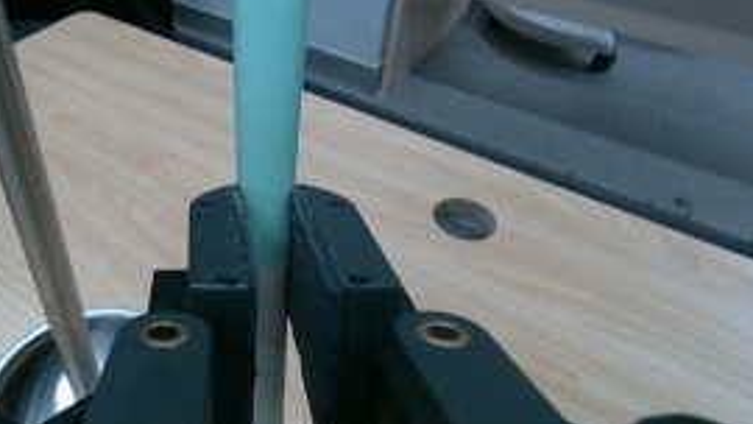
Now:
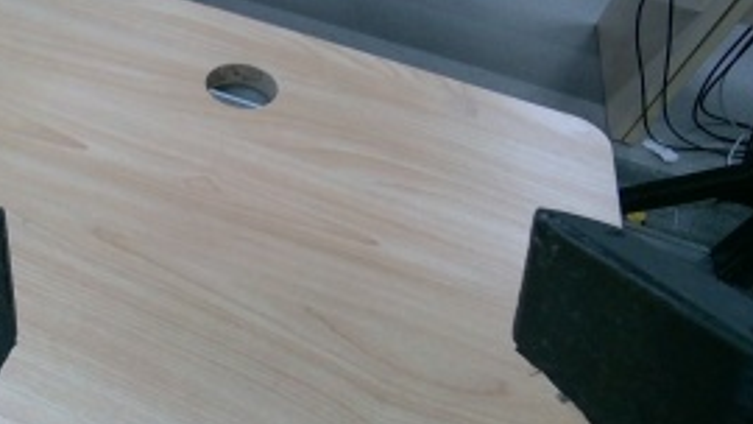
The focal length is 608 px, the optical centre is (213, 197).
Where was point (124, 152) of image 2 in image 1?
hidden
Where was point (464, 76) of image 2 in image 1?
[713, 189]
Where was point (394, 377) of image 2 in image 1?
out of view
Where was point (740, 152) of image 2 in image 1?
out of view
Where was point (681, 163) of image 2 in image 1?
out of view
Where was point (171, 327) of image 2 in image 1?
hidden
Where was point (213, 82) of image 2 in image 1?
[439, 211]
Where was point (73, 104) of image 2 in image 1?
hidden
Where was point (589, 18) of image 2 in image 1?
out of view
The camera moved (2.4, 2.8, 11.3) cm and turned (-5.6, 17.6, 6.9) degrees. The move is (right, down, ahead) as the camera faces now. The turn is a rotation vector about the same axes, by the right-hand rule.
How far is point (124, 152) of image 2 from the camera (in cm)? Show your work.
Match in image 1: hidden, so can't triangulate
Depth ≈ 36.0 cm
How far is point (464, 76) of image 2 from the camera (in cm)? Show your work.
Match in image 1: (713, 189)
Lens distortion: small
Corrected for the turn = (713, 189) rotated by (5.6, -17.6, -6.9) degrees = (453, 95)
Parallax in y = 95 - 76 = 19 px
Pixels from centre = 95 - 197 = -102 px
Depth = (focal length * move down - pixels from centre * move ahead) / parallax = (608 * 2.8 - (-102) * 11.3) / 19 = (1702.4 - (-1152.6)) / 19 = 2855 / 19 = 150.3 cm
